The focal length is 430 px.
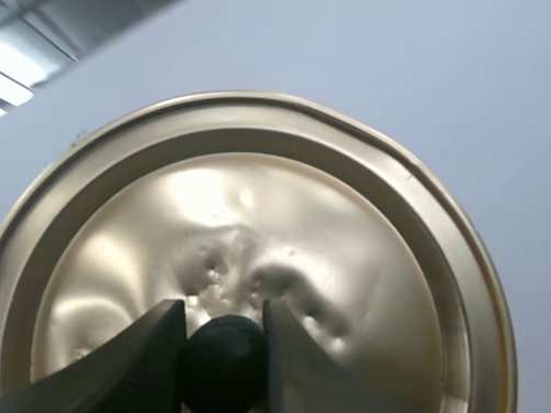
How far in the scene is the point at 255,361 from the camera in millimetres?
115

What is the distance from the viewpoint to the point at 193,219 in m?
0.146

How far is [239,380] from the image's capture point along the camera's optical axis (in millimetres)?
113

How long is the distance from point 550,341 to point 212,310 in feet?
0.800

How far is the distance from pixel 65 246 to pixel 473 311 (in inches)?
5.38

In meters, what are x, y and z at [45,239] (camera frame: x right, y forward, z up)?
(-0.077, 0.142, -0.011)

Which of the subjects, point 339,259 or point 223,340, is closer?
point 223,340

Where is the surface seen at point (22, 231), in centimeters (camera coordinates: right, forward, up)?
(-8.4, 14.1, -0.8)

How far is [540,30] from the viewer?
289 mm

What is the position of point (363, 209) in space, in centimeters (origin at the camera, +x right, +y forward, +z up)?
(3.0, 14.6, -0.1)

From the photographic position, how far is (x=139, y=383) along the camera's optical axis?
0.088 metres

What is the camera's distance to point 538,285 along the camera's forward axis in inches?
11.02

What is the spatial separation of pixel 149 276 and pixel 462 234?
0.340ft

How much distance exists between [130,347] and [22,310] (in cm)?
7.0

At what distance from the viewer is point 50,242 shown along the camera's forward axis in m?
0.143

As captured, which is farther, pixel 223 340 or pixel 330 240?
pixel 330 240

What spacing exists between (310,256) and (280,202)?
0.021 metres

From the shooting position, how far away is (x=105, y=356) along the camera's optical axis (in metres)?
0.089

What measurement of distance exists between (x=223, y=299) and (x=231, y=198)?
0.034m

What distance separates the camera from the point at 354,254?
0.470 feet

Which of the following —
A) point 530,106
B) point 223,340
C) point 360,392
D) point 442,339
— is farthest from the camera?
point 530,106

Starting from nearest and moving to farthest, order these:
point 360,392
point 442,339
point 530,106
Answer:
point 360,392 → point 442,339 → point 530,106

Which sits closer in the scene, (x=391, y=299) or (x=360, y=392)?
(x=360, y=392)
